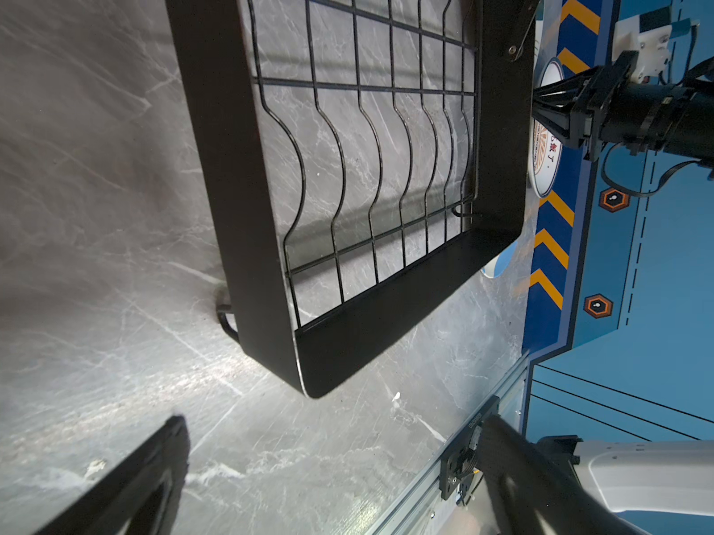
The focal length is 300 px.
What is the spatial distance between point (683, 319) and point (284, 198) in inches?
28.80

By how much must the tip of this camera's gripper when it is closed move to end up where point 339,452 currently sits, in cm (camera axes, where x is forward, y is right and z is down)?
(16.4, -0.9, 9.9)

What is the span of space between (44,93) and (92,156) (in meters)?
0.023

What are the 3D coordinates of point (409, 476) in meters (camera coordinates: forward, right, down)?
(0.364, 0.060, 0.232)

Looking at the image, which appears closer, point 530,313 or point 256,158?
point 256,158

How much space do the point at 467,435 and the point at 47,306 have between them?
20.43 inches

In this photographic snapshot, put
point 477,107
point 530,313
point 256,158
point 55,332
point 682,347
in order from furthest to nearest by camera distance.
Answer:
point 530,313, point 682,347, point 477,107, point 55,332, point 256,158

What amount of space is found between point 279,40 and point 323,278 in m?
0.134

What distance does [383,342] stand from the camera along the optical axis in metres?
0.166

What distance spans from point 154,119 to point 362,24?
0.487ft

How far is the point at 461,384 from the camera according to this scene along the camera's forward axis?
1.465 ft

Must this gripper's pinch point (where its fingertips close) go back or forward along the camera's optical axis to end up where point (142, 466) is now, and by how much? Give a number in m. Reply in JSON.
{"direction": "back", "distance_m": 0.028}

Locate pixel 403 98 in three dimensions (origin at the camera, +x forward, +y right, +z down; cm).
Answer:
(24.3, 3.6, -12.8)

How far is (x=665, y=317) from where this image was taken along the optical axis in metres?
0.579

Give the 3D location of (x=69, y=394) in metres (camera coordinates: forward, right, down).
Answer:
(0.118, -0.120, 0.050)

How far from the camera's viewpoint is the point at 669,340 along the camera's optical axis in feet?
1.899

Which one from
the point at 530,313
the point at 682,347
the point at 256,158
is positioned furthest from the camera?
the point at 530,313

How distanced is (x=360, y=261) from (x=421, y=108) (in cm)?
14.1

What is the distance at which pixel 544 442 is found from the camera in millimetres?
439

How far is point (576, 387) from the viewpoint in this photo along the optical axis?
678 millimetres

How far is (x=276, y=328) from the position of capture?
4.36 inches

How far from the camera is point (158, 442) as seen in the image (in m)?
0.074

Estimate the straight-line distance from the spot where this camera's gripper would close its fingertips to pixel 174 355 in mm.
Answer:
100

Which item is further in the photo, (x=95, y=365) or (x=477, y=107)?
(x=477, y=107)

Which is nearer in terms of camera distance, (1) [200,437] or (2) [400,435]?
(1) [200,437]

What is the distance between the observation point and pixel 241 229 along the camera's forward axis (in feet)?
0.353

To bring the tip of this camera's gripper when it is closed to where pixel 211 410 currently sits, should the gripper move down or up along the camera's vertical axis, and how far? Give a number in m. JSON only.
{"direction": "down", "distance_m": 0.026}
